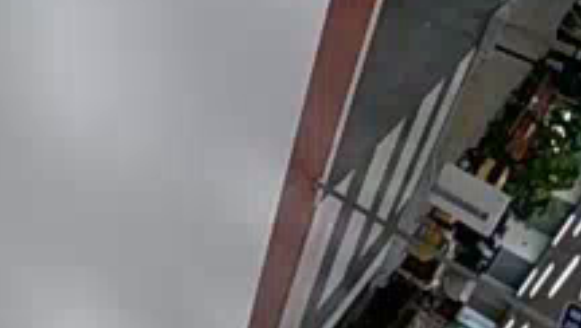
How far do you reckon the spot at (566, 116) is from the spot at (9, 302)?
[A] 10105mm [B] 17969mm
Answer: [A]
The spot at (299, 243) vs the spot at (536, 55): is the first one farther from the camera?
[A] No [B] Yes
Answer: [A]
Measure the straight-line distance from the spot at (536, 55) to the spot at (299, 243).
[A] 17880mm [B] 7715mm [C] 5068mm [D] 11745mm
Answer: [C]
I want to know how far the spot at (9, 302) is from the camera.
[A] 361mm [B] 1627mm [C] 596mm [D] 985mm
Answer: [A]
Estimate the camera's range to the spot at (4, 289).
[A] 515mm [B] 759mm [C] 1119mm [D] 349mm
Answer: [D]
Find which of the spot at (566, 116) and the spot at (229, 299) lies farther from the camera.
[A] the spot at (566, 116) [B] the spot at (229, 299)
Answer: [A]
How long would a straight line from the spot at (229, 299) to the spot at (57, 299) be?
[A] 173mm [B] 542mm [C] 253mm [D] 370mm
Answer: [D]
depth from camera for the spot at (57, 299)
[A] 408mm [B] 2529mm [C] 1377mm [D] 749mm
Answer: [A]
